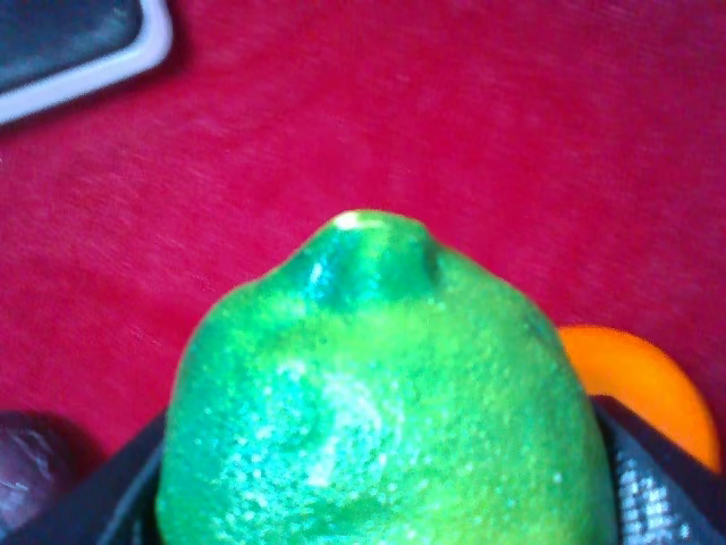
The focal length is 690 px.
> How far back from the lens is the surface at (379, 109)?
27.1 centimeters
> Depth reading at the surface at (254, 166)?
28.0 centimeters
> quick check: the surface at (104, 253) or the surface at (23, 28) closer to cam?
the surface at (23, 28)
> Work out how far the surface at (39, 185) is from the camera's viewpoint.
29.3 centimeters
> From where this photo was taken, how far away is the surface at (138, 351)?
29.6 centimeters
